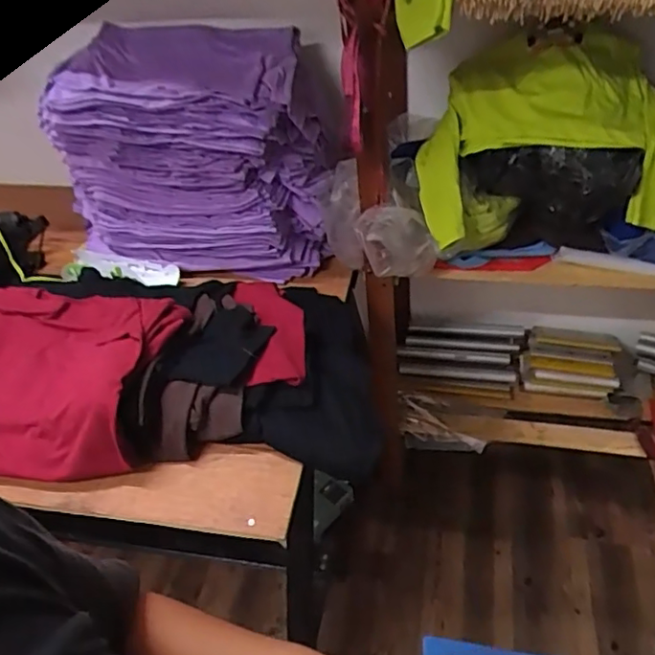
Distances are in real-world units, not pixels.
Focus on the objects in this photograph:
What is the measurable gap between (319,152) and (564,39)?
1.537 ft

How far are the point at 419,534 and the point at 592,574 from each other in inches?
17.72

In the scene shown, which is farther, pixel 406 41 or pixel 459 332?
pixel 459 332

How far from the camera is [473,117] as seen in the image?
1033 mm

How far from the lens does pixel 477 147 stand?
1.057 meters

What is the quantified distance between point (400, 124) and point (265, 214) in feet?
1.355

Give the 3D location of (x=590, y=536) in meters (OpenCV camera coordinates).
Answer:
(0.712, 0.567, 1.632)

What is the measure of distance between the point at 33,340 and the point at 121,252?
0.311 meters

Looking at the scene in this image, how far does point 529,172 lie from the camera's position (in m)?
1.071

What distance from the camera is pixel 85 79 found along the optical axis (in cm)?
110.9

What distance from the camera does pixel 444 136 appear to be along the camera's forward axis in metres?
1.088

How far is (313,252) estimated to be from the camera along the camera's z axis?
1275mm

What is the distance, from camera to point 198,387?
0.927 m

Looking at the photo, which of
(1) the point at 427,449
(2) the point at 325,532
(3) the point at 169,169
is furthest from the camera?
(1) the point at 427,449

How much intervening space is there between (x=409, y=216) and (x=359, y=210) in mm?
136

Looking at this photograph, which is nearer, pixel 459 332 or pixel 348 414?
pixel 348 414

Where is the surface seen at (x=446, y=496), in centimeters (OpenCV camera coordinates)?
(32.8, 46.5, 165.7)

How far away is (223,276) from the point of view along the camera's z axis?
1.293m

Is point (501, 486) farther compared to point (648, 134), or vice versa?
point (501, 486)

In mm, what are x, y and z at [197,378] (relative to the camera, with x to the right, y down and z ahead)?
(-201, 79, 932)

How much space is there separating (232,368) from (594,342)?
1.054 metres

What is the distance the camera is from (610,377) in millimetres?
1527

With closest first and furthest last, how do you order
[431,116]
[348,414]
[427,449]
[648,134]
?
[348,414] < [648,134] < [431,116] < [427,449]
